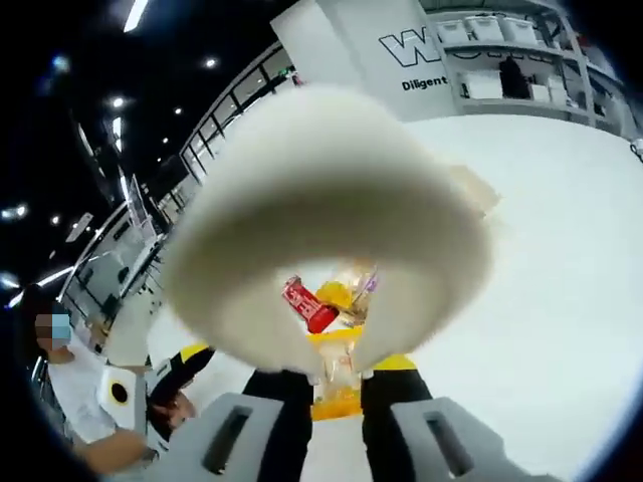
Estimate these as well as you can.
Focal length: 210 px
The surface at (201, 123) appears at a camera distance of 369 centimeters.
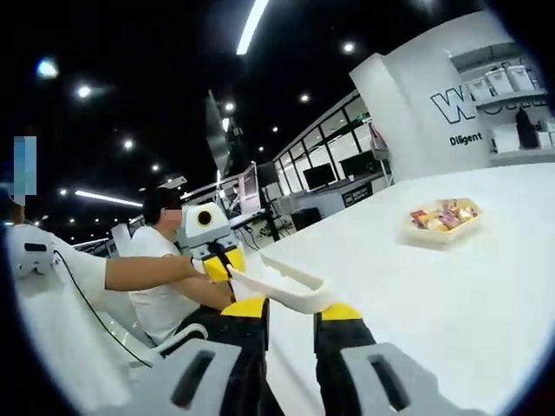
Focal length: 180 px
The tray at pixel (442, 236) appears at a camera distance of 24 centimeters.
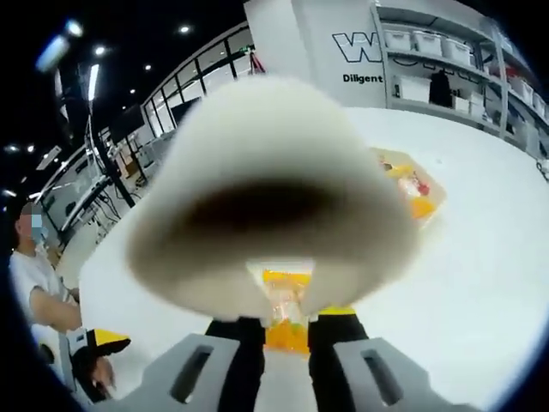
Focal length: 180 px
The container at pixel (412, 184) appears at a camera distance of 18 centimeters.
